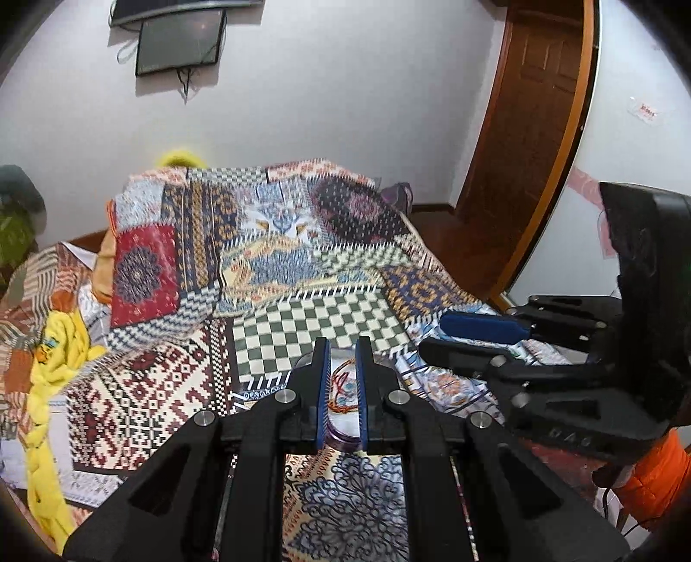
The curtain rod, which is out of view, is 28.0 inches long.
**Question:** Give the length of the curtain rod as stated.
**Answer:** 28.0 inches

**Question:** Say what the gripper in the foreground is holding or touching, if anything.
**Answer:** The foreground gripper's jaws appear to be around or in front of a round, pale container with reddish cords in it, but it isn't clear whether they touch it.

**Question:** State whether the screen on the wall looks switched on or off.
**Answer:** The screen on the wall is dark and looks switched off.

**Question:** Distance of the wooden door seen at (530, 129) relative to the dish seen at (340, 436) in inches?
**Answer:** 79.4 in.

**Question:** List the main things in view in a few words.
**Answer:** Patchwork-patterned bedding, yellow cloth, round container with cords, wall-mounted screen, wooden door, two black grippers

